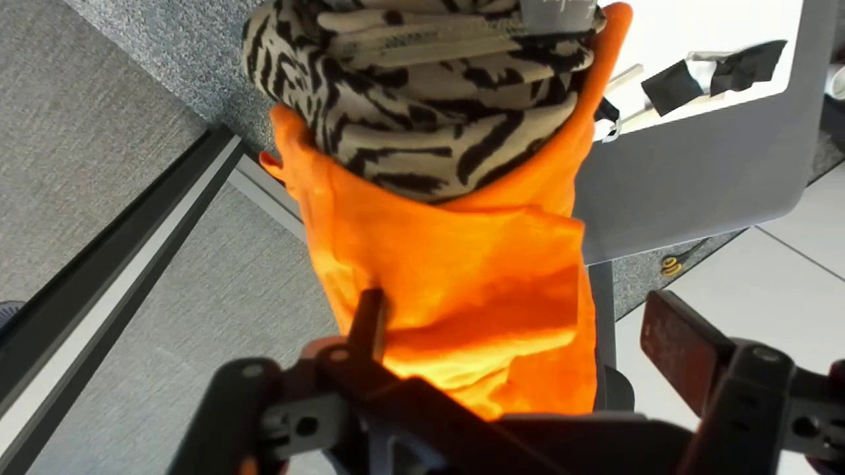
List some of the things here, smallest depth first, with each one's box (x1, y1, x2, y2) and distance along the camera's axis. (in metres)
1. zebra print cloth: [243, 0, 605, 203], 0.152 m
2. orange cloth: [261, 4, 632, 418], 0.165 m
3. black tape piece: [594, 98, 620, 123], 0.543 m
4. black tape piece: [710, 40, 787, 96], 0.560 m
5. black tape piece: [642, 60, 704, 117], 0.563 m
6. yellow scissors: [661, 239, 708, 276], 1.690 m

